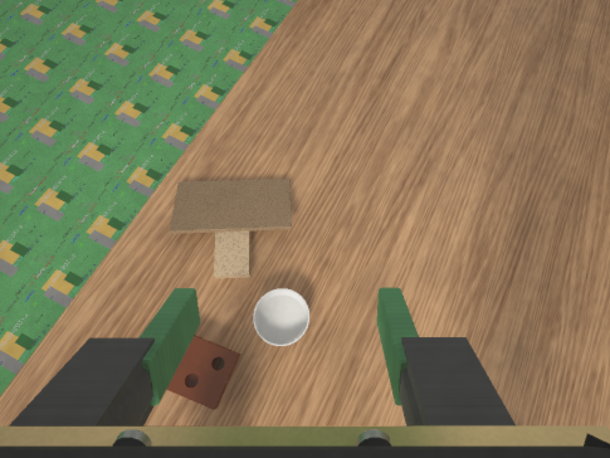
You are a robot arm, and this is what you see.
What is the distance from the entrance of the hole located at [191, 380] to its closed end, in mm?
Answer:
8
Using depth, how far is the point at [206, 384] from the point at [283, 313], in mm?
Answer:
109
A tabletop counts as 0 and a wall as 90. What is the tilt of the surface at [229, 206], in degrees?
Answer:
15
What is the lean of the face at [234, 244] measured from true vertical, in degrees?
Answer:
90
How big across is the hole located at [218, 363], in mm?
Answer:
14
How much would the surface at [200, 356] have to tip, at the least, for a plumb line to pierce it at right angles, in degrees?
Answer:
0
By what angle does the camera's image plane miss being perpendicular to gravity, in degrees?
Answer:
19
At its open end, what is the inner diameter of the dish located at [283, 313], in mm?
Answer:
60
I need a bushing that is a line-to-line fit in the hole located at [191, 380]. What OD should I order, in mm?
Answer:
14
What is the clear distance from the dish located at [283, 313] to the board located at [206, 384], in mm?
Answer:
28
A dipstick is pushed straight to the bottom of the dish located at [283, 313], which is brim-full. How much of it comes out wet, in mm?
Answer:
16
